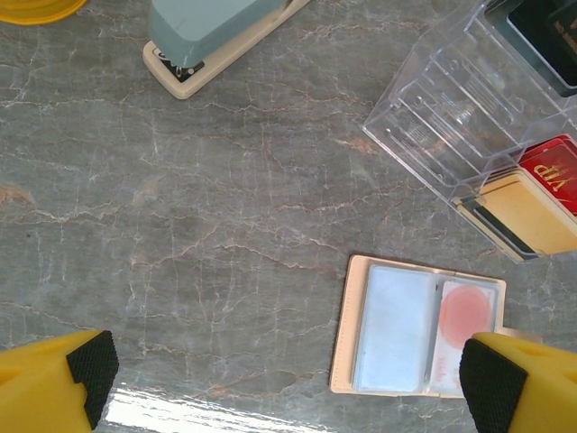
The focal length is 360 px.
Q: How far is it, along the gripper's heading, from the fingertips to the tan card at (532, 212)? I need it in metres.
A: approximately 0.181 m
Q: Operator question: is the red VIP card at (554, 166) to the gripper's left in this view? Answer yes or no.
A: no
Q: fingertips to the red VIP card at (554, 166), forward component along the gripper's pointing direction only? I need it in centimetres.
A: approximately 18.3 cm
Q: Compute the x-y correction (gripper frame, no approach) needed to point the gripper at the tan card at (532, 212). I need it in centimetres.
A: 18.9 cm right / 4.4 cm down
